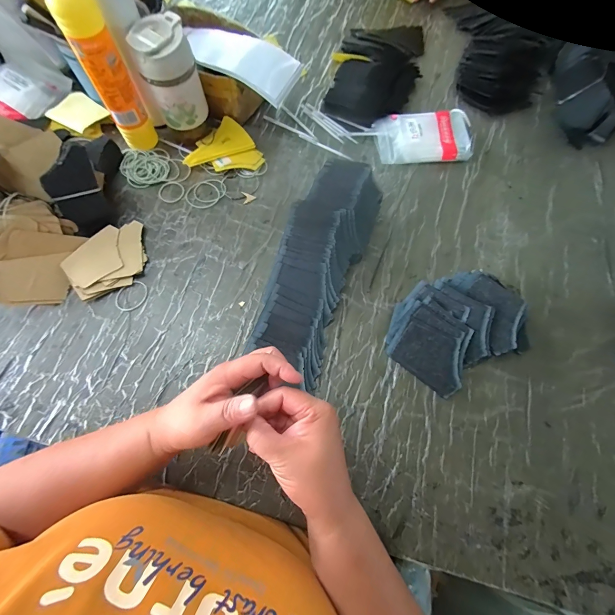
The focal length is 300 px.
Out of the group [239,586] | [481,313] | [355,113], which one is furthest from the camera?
[355,113]

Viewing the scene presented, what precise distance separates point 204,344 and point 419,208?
1.369 feet

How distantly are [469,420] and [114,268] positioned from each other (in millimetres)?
541

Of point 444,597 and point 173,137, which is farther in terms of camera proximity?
point 444,597

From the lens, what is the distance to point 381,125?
0.558 metres

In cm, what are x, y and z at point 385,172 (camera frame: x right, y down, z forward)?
(14.2, -24.5, 54.7)

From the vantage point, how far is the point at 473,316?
412 mm

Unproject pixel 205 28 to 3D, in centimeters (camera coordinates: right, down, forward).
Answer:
(-17.9, -49.0, 53.1)

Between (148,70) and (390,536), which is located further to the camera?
(148,70)

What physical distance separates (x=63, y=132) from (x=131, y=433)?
1.817 feet

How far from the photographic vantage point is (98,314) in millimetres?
432

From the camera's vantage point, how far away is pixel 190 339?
1.400ft

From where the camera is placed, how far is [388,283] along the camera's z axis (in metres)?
0.471

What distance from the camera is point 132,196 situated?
0.505 m

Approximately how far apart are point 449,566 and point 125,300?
0.533 meters

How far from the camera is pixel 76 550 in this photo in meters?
0.196

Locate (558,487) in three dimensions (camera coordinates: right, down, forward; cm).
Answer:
(31.5, 22.6, 37.9)

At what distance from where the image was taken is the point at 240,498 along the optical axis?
35.8cm

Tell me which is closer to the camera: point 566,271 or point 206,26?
point 566,271

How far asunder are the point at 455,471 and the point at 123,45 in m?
0.724

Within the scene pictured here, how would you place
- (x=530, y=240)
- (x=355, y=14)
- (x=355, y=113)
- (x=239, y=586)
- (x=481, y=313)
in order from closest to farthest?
(x=239, y=586) → (x=481, y=313) → (x=530, y=240) → (x=355, y=113) → (x=355, y=14)

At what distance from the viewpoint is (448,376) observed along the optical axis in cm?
40.9

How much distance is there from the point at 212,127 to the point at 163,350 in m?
0.416
